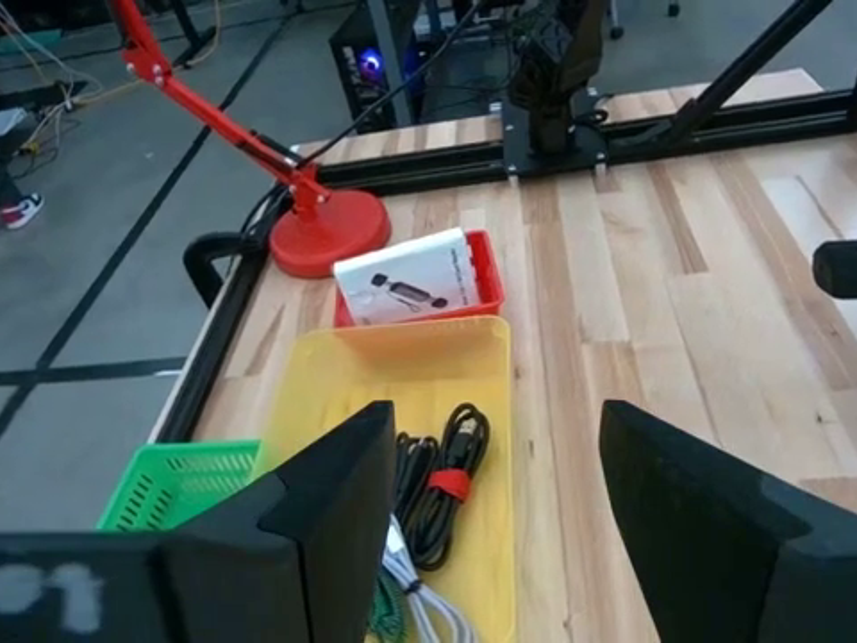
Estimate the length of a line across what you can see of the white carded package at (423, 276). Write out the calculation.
Actual span ≈ 11.7 cm
Endpoints: (343, 297), (471, 265)
Span in pixels = sqrt((471 - 343)^2 + (297 - 265)^2) = 132 px
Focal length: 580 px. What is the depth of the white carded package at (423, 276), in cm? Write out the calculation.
Depth = focal length * actual span / span in pixels = 580 * 11.7 / 132 = 51.4 cm
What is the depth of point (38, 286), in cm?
242.4
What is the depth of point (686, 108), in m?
0.693
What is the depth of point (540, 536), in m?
0.406
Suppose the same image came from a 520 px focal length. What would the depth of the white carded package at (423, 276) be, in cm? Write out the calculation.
Depth = focal length * actual span / span in pixels = 520 * 11.7 / 132 = 46.1 cm
